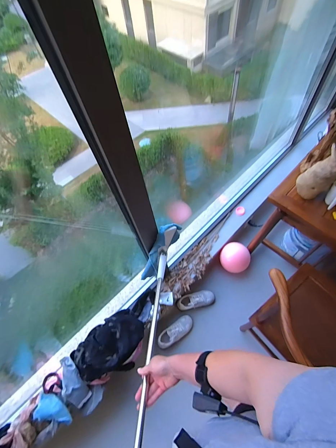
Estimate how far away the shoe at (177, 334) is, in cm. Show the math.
Edges: (158, 346), (192, 318)
True size across the view ≈ 26.7 cm
Size in pixels = √((192 − 158)² + (346 − 318)²) = 44 px
Focal length ≈ 230 px
Distance from the camera = focal length × true size / size in pixels = 230 × 26.7 / 44 = 139.6 cm
